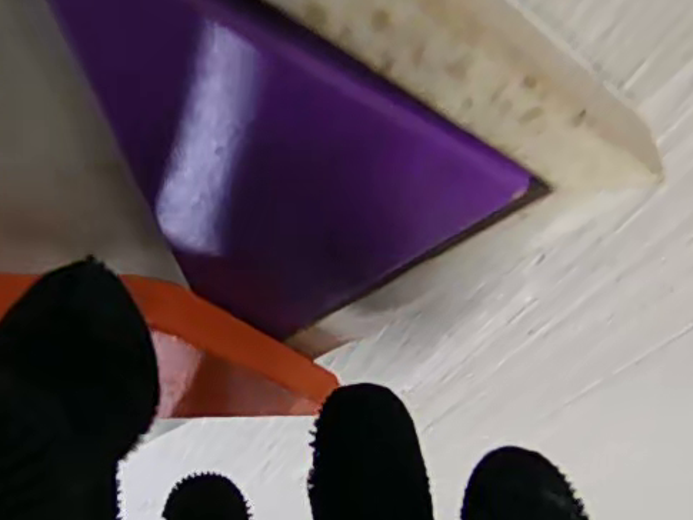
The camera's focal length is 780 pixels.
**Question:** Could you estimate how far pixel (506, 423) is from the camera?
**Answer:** Around 21.9 centimetres.

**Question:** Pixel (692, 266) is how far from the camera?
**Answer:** I'd estimate 15.0 centimetres.

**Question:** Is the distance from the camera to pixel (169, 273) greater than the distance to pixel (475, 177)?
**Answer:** Yes

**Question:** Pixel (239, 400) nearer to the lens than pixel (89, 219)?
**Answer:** No

